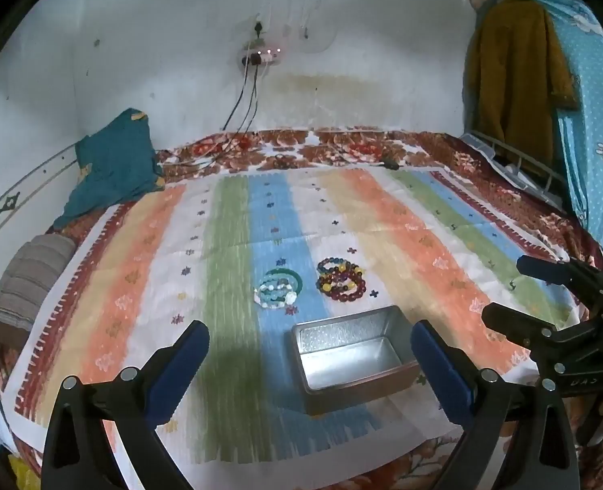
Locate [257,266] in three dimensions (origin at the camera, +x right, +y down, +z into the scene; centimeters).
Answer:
(-8.3, 4.0, 46.2)

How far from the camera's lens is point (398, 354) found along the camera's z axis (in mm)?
299

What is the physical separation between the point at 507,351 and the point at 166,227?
30.63 inches

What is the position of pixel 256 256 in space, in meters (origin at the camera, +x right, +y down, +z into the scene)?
(-0.088, 0.023, 0.483)

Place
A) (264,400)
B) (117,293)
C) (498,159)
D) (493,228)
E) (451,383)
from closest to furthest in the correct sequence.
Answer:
(451,383) → (264,400) → (117,293) → (493,228) → (498,159)

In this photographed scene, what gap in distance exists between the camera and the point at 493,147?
3.152 feet

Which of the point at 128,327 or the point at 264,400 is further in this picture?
the point at 128,327

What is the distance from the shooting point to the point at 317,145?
1.001 meters

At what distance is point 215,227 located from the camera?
568 mm

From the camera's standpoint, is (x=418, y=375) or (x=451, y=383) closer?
(x=451, y=383)

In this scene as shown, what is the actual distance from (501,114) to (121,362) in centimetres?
168.1

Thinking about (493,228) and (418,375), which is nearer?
(418,375)

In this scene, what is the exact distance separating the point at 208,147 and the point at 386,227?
0.837m

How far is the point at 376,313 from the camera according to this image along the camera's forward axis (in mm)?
298

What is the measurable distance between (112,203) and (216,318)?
677mm

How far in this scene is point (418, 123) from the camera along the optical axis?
1.125 m

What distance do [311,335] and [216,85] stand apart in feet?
3.546

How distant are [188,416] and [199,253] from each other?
32.8 cm

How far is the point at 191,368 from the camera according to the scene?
0.289 feet

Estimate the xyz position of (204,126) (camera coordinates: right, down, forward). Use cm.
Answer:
(-44.4, -54.4, 98.4)

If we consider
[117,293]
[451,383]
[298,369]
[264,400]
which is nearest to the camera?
[451,383]

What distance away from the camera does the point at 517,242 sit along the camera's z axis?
52.5 cm

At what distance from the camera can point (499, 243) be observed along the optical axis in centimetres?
52.3
